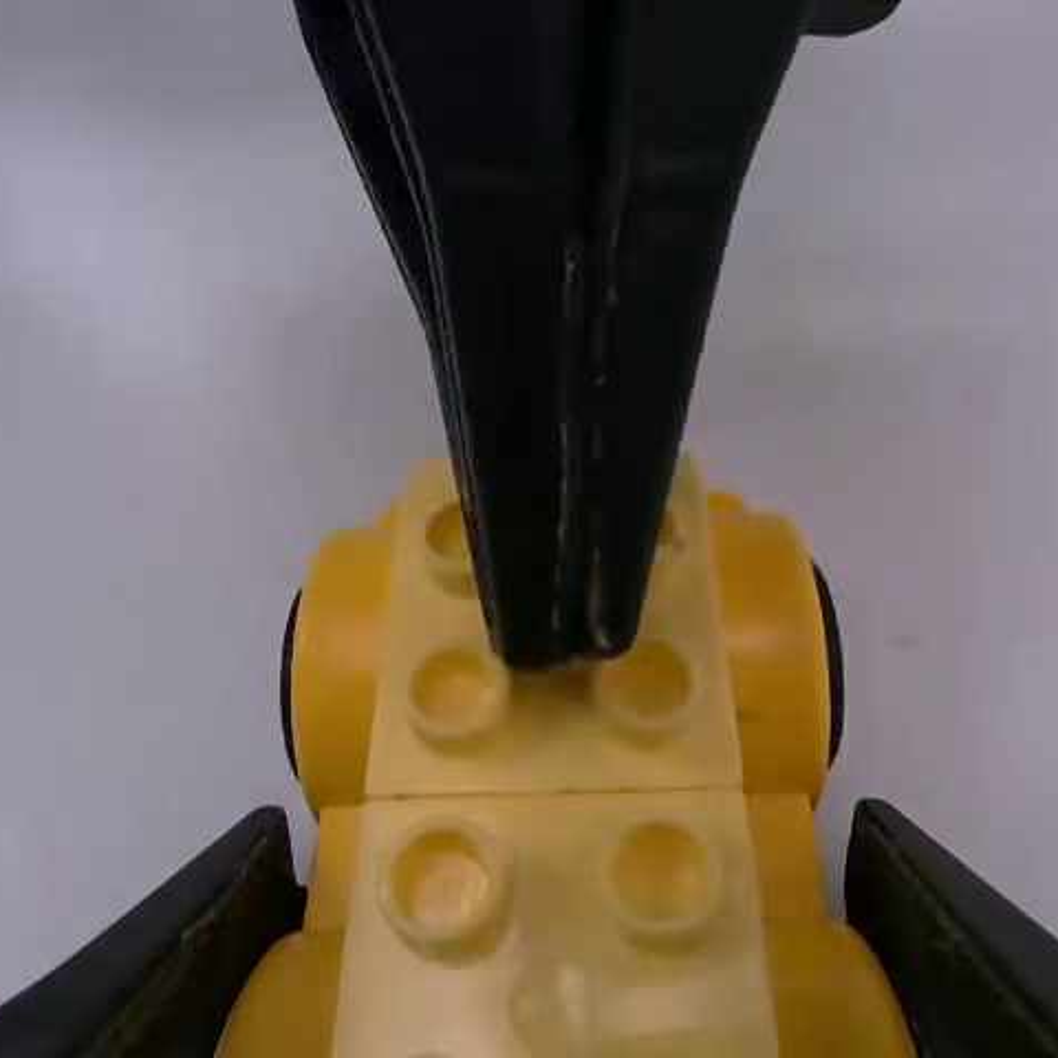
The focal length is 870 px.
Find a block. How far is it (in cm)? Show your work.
Pixel: (578, 924)
Edge pixels: (347, 924), (761, 924)
Size in the image = 761 − 347 = 414 px
Real size ≈ 3.2 cm
Depth = focal length × real size ÷ size in the image = 870 × 3.2 ÷ 414 = 6.7 cm
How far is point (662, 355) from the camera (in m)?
0.06
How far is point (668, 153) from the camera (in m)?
0.06
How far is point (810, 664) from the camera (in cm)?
8.8
